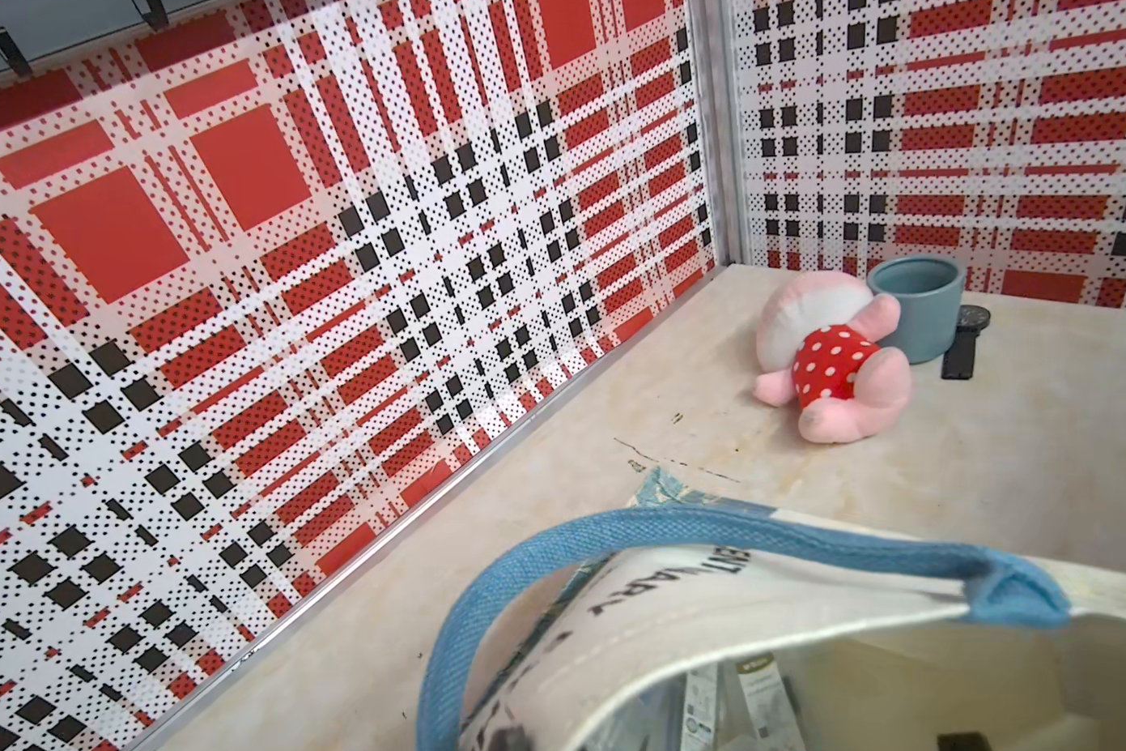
In this image, is the red dotted dress narrower than 2 cm? Write 1 for yes and 0 for no. 0
